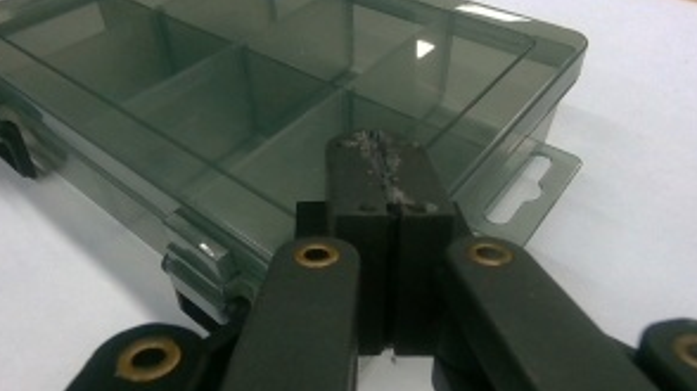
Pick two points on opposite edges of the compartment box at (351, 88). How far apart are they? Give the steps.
Actual size ≈ 20.3 cm
Opposite edges: (23, 174), (572, 31)
Size in pixels = √((572 − 23)² + (174 − 31)²) = 567 px
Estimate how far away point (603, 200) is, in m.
0.18
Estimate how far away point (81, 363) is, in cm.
14.1
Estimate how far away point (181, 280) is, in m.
0.13
